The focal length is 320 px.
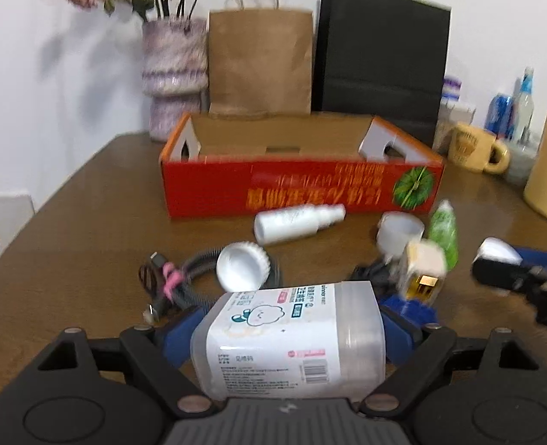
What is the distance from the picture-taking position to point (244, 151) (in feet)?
1.759

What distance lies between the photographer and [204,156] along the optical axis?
0.515 m

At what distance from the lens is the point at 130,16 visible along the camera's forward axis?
21.38 inches

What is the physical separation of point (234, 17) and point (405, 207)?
0.480 metres

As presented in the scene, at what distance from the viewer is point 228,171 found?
12.48 inches

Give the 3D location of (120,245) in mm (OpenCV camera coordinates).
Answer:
(-154, 22, 296)

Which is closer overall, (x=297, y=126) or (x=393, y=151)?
(x=393, y=151)

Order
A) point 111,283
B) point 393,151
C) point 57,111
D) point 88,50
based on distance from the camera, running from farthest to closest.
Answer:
point 57,111 → point 88,50 → point 393,151 → point 111,283

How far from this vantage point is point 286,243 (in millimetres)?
311

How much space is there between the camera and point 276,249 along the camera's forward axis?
303 millimetres

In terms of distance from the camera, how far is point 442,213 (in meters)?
0.321

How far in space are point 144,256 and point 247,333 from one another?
21.1cm

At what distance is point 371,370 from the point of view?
9.8cm

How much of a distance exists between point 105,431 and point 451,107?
72.5cm

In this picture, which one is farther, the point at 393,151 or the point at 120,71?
the point at 120,71

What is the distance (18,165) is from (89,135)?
275 millimetres

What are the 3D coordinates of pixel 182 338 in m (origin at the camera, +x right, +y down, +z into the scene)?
(-0.037, 0.046, 0.119)

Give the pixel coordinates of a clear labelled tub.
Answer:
(291, 339)
